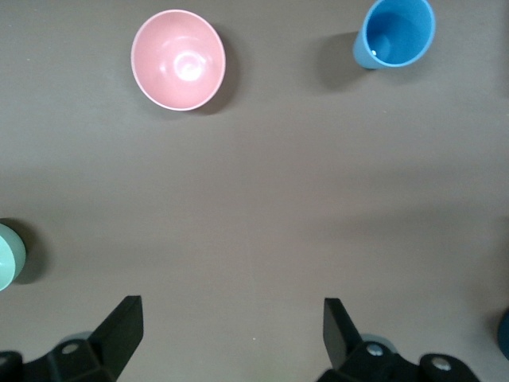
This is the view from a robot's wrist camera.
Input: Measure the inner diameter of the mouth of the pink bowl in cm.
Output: Approximately 12.7 centimeters.
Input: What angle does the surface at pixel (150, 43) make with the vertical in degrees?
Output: Approximately 37 deg.
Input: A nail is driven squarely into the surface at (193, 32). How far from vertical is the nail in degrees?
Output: Approximately 51 deg.
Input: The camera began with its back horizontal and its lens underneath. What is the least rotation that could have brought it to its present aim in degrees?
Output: Approximately 13 deg.
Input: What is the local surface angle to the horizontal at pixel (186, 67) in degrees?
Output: Approximately 3 deg.
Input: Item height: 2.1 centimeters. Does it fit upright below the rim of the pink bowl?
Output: Yep.
